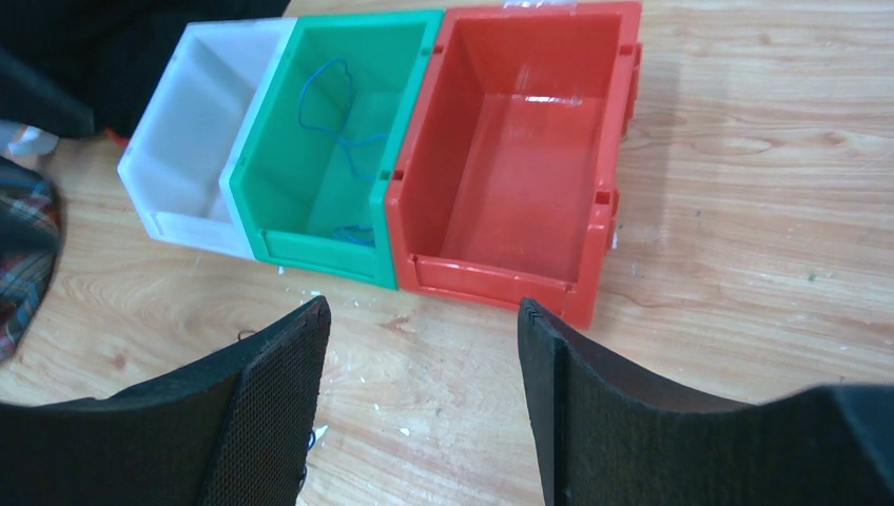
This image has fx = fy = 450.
How far does the green bin located at (317, 158) sit to either side of the jaws? (Unit: millimeters) Use signs: + is left.
+96
How far does the white bin located at (185, 148) sit to either side of the jaws? (Unit: millimeters) Positive means left.
+219
Is the gripper going to be short of the white bin located at (185, 148) even after moving 100 mm in the direction it points? (Y/N)
Y.
